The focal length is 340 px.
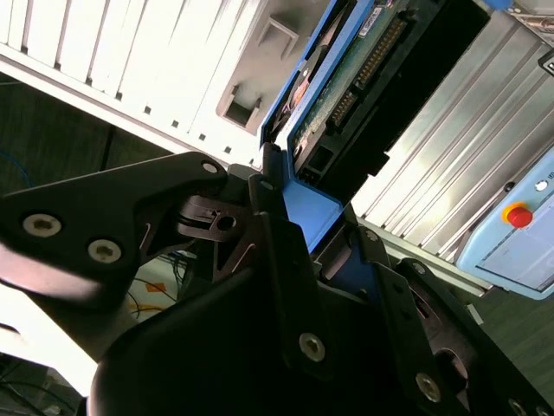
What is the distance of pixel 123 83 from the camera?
0.45m

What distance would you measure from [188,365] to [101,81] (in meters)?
0.48

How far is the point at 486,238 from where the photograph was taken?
522mm

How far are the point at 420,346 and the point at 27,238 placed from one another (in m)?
0.09

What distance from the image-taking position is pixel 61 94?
1.465 feet

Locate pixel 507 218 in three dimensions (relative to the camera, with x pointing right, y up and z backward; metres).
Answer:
(0.334, -0.019, -0.490)

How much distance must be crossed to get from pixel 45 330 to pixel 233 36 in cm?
41.9

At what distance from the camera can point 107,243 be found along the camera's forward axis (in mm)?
69

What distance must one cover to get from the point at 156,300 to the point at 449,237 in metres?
1.38

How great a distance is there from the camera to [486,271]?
56.2cm

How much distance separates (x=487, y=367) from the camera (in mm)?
91

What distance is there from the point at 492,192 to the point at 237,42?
0.44 meters

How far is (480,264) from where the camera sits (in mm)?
555

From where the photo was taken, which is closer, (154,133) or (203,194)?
(203,194)

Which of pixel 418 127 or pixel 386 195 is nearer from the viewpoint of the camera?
pixel 418 127

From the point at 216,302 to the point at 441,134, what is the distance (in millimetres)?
488

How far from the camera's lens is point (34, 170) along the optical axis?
1407mm

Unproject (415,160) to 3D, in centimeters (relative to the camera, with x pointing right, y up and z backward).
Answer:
(20.2, 6.6, -49.8)

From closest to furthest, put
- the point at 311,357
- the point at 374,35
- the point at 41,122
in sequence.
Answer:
the point at 311,357, the point at 374,35, the point at 41,122

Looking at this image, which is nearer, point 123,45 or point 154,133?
point 123,45

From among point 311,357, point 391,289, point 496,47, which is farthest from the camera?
point 496,47

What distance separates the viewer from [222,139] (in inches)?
18.99

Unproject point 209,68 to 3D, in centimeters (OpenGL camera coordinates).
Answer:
(-8.5, 17.4, -43.4)
